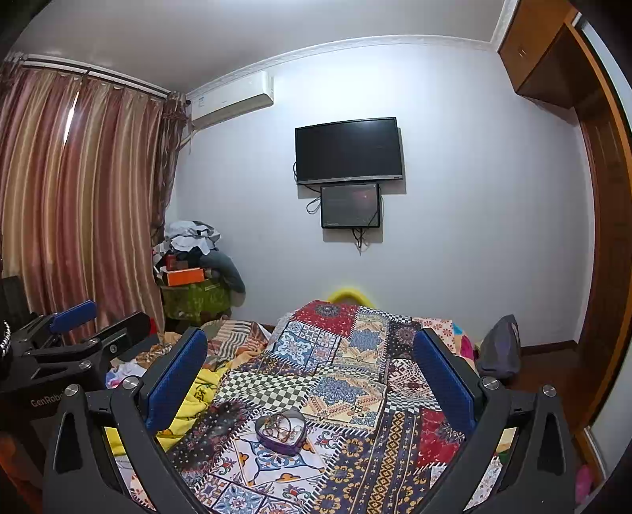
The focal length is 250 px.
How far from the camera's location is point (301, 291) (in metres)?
1.85

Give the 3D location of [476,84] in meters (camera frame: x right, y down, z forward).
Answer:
(1.228, -1.316, 1.206)

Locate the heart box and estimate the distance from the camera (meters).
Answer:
[280, 429], 0.387 meters

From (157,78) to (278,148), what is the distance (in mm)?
1514

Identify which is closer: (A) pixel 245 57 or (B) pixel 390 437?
(B) pixel 390 437

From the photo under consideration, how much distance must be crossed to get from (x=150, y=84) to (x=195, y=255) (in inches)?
72.17

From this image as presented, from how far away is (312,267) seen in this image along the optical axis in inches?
70.77

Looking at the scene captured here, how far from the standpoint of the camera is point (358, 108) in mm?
1535

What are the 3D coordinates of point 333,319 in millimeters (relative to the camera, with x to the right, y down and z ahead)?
(71, 252, 975)

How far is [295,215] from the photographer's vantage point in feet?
5.86

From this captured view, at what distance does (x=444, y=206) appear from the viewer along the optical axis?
1.45m

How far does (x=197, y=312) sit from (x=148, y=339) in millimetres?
546

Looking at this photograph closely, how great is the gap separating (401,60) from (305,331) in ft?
6.54

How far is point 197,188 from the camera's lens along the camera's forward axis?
206.4 cm

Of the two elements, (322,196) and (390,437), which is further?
(322,196)

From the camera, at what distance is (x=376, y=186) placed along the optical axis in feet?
4.96

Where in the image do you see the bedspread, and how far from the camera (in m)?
[355, 389], 0.534 m

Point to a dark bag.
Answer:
(500,349)

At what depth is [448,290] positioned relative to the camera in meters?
1.50

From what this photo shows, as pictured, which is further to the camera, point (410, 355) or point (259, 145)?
point (259, 145)
